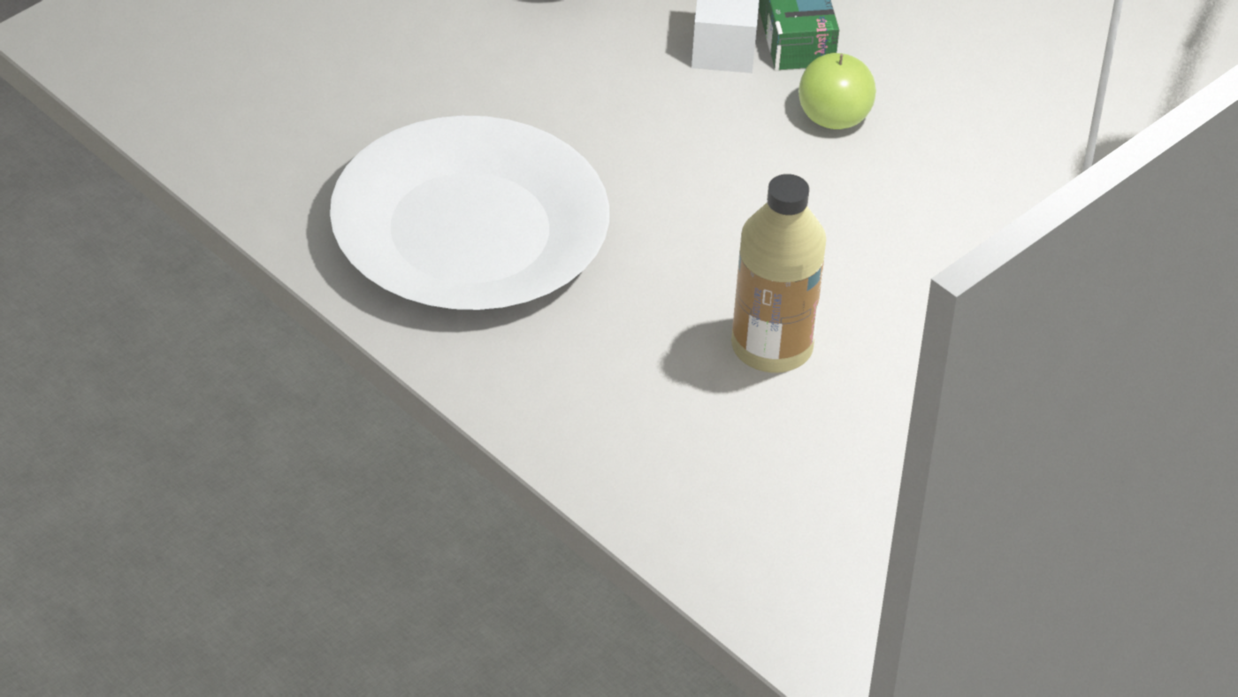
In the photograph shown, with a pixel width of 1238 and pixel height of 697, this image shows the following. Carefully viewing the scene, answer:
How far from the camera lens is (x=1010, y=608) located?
7.556 ft

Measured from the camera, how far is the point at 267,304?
381.1 cm

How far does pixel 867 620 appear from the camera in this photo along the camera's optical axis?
242.0cm

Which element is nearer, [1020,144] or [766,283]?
[766,283]

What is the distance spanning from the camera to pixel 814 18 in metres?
2.803

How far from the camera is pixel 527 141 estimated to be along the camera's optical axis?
8.926 feet

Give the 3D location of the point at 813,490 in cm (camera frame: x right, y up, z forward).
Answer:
(14.1, -10.3, 250.2)

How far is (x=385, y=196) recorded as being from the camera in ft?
8.809

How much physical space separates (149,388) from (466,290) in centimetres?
117.0

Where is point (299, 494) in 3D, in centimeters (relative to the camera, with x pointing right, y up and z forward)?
(-33.6, -15.3, 362.1)

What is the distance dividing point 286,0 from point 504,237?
33.4 cm

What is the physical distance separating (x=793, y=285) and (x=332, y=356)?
4.333 feet

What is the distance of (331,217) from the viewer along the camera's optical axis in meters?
2.646

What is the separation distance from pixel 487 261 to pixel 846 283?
276 mm

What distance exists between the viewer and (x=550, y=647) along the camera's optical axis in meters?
3.492

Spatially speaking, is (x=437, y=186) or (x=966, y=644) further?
(x=437, y=186)

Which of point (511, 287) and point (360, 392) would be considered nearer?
point (511, 287)

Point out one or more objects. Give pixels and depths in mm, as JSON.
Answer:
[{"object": "plate", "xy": [469, 212], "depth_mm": 2682}, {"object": "block", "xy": [725, 34], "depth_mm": 2787}]
